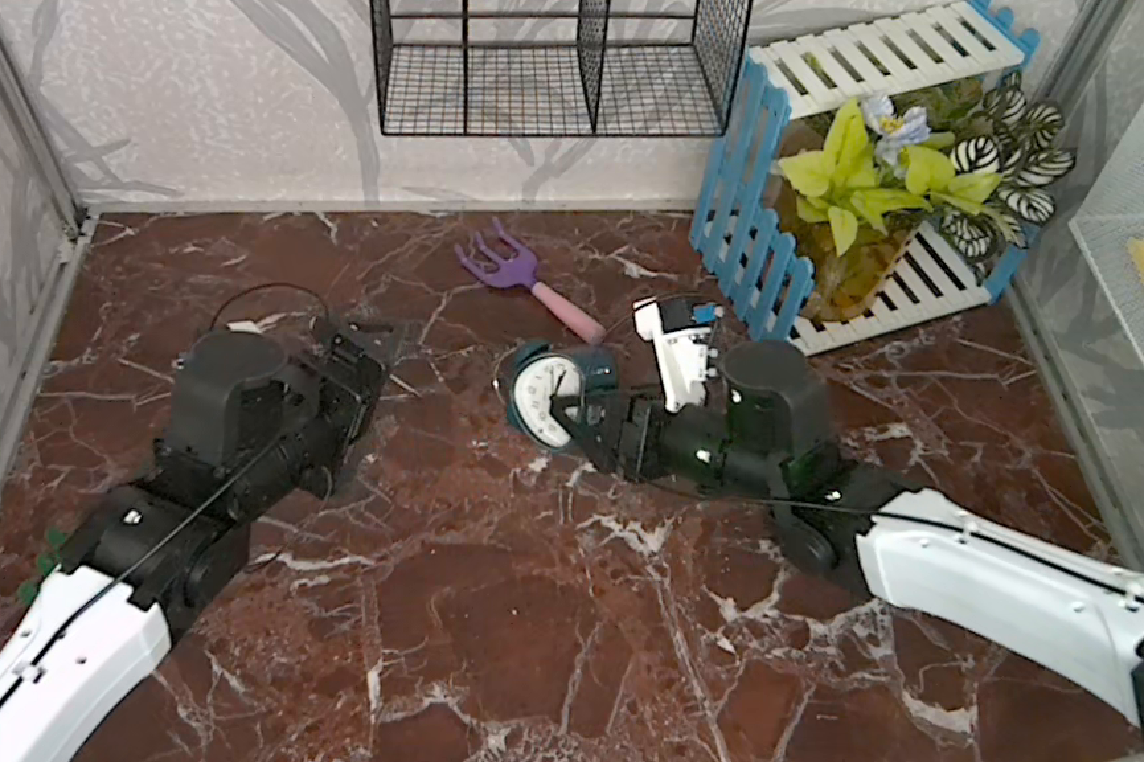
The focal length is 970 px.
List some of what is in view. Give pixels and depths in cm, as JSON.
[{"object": "green potted plant", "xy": [967, 167], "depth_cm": 89.9}, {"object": "blue white slatted crate", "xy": [745, 222], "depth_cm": 103.8}]
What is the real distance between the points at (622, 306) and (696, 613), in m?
0.37
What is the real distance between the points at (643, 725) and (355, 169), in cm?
72.4
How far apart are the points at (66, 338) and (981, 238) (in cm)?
96.3
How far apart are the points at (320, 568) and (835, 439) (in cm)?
50.4
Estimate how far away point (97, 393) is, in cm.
106.2
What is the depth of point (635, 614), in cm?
90.5
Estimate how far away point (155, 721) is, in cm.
84.6
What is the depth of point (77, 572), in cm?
51.7
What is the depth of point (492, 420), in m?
1.04
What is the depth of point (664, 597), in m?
0.92
